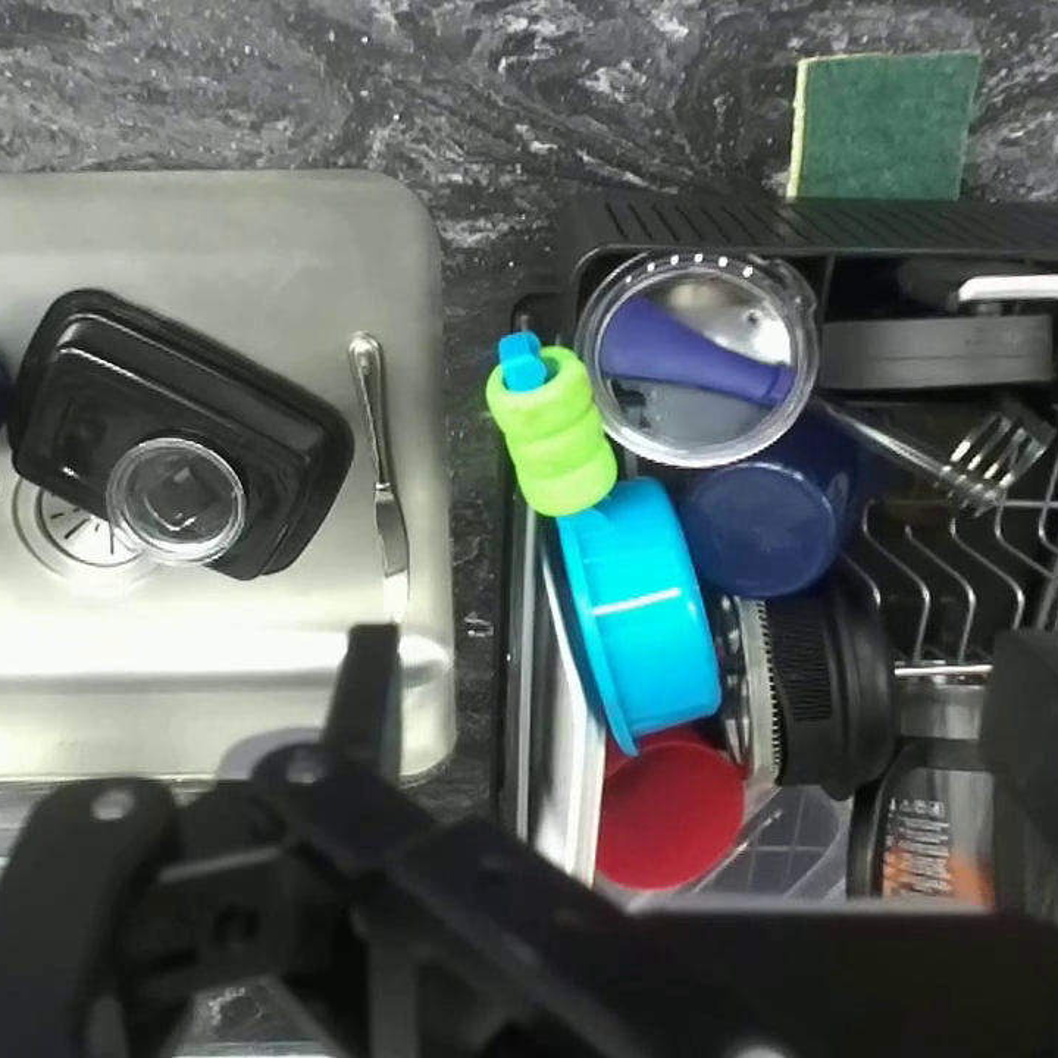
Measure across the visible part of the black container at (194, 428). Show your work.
Real size ≈ 21.5 cm
Edge pixels: (22, 367), (330, 506)
Size in the image = √((330 - 22)² + (506 - 367)²) = 338 px
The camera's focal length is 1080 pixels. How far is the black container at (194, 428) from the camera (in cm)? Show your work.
Depth = focal length × real size / size in the image = 1080 × 21.5 / 338 = 68.7 cm
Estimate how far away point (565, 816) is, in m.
0.455
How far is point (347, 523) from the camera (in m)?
0.784
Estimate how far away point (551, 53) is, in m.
0.505
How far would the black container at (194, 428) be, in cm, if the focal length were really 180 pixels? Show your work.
Depth = focal length × real size / size in the image = 180 × 21.5 / 338 = 11.4 cm
